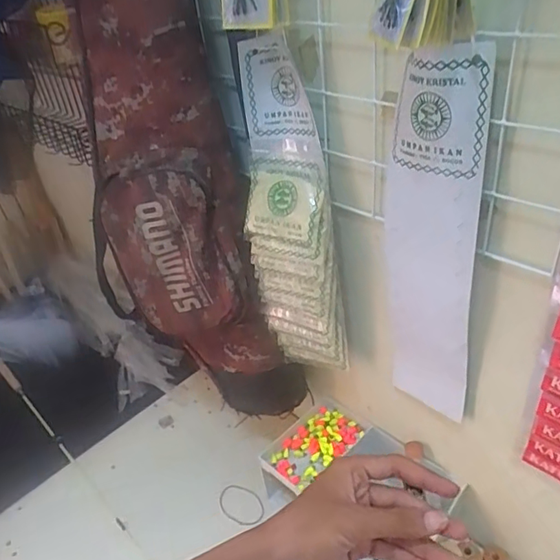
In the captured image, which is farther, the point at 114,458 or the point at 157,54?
the point at 114,458

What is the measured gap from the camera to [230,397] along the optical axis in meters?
0.76

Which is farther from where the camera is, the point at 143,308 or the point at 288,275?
the point at 143,308

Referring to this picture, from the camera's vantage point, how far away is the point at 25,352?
1048mm

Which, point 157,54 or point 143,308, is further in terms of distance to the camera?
point 143,308

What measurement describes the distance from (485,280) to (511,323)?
0.05 metres

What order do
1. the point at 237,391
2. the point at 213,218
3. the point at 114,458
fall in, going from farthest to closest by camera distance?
the point at 114,458
the point at 237,391
the point at 213,218

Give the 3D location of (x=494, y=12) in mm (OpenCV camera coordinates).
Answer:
(152, -189, 362)

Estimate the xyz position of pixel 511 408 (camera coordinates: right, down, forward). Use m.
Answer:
(0.237, 0.131, 0.524)

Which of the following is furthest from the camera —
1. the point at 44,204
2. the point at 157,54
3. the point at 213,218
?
the point at 44,204

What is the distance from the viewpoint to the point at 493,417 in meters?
0.54

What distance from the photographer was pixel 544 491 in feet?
1.78

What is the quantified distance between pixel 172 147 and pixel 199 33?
5.20 inches

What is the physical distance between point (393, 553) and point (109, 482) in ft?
1.83

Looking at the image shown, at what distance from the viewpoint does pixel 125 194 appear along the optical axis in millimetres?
587

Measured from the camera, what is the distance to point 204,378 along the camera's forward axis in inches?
38.27

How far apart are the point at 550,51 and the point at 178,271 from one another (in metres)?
0.44

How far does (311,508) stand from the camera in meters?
0.38

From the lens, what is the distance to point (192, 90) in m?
0.54

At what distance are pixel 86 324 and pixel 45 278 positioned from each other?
0.27 metres

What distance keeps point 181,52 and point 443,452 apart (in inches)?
21.43

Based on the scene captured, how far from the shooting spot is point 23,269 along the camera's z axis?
1231 mm

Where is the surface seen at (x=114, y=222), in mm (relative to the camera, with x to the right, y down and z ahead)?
(-194, -67, 600)
